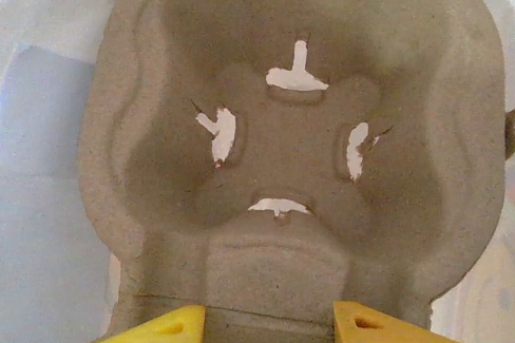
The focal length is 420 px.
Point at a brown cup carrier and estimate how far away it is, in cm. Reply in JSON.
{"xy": [320, 39], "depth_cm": 13.4}
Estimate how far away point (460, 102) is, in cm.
10.6
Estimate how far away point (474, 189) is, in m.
0.10
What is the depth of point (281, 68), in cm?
14.4
